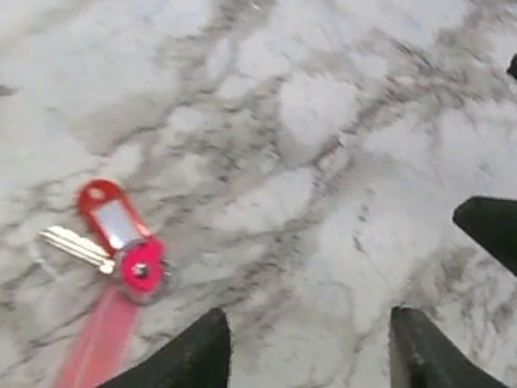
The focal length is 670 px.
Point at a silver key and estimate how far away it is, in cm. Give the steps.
Pixel: (60, 238)
Edges: (45, 229), (115, 266)
Size in the image = sqrt((115 - 45)**2 + (266 - 229)**2) = 79 px
Real size ~ 3.3 cm
Depth = focal length * real size / size in the image = 670 * 3.3 / 79 = 28.0 cm
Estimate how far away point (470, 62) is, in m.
0.52
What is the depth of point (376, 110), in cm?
43.3
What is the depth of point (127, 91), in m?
0.32
